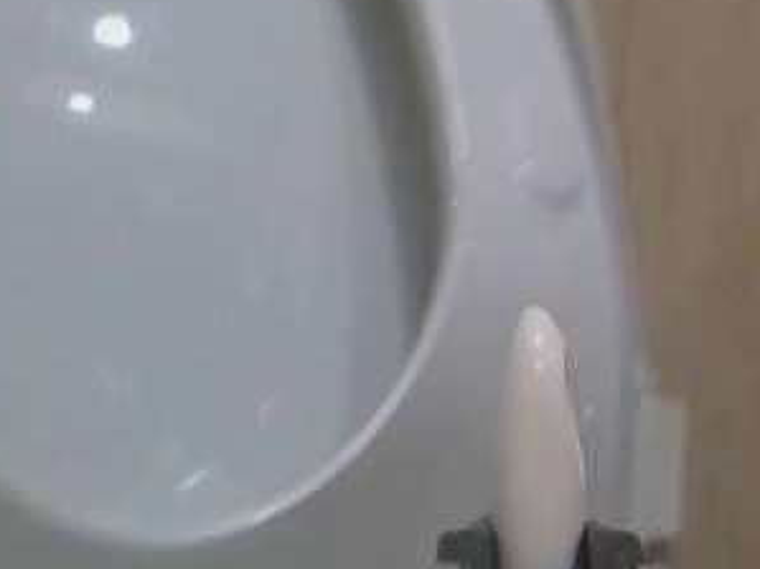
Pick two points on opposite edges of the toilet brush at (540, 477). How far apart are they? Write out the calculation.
True size ≈ 1.9 cm
Opposite edges: (502, 477), (585, 477)
Apparent size = 585 - 502 = 83 px
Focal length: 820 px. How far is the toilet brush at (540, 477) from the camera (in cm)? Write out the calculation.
Depth = focal length × true size / apparent size = 820 × 1.9 / 83 = 18.8 cm
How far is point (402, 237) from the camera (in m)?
0.36
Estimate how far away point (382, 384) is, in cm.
34.0
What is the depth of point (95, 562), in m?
0.24
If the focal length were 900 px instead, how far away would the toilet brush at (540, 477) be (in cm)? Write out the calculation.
Depth = focal length × true size / apparent size = 900 × 1.9 / 83 = 20.6 cm
